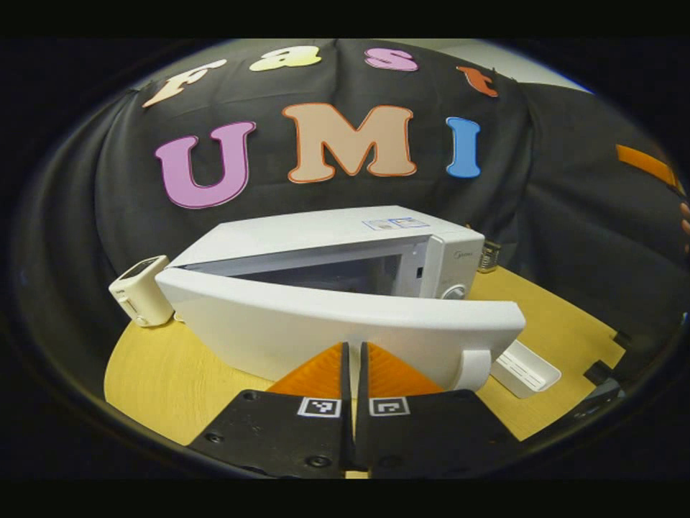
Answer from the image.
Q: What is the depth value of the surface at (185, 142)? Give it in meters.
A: 0.42 meters
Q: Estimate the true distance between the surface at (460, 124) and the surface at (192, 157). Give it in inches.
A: 31 inches
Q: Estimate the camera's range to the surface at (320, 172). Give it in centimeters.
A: 55 centimeters
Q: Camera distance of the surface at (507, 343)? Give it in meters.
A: 0.13 meters
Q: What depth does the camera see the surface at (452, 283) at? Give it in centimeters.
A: 31 centimeters
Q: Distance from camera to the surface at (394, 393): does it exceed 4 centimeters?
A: yes
